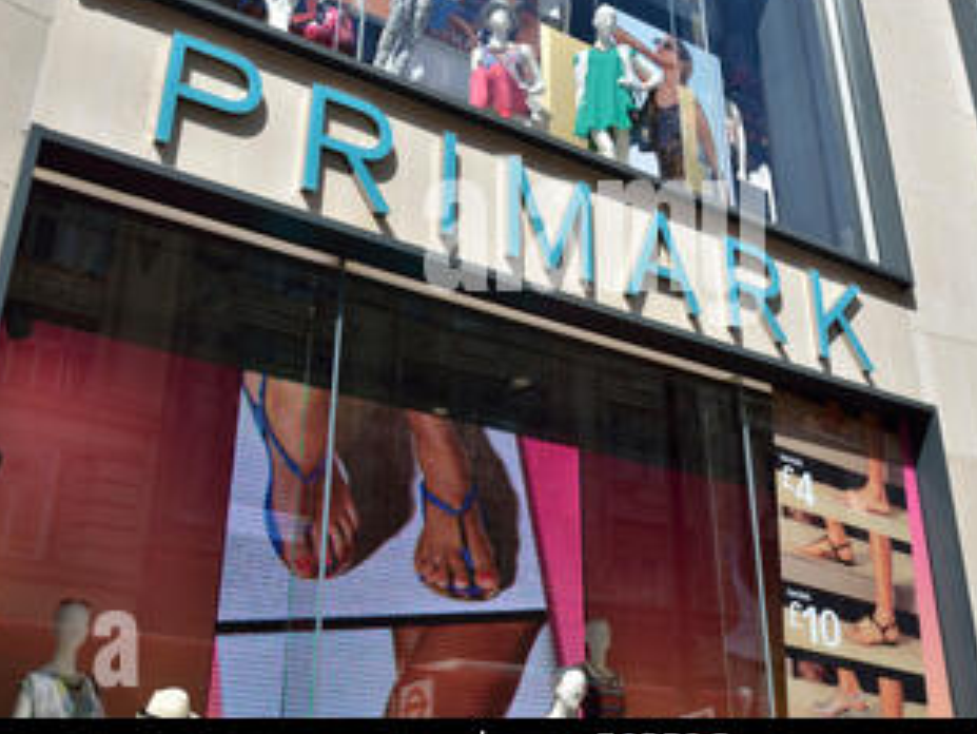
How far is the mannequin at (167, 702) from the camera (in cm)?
497.7
